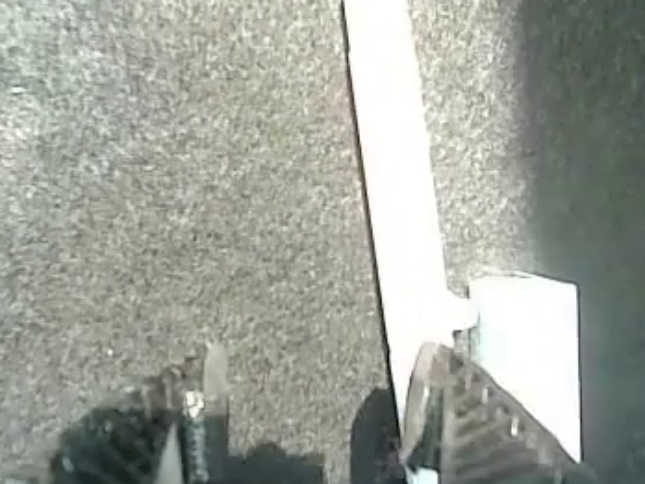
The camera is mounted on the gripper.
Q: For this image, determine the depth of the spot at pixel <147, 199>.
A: 16.8 centimetres
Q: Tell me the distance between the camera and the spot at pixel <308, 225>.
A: 17.1 centimetres
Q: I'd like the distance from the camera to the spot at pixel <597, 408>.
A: 17.7 centimetres
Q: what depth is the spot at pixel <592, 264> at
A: 17.7 centimetres
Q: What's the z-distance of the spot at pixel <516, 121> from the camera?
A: 17.6 centimetres
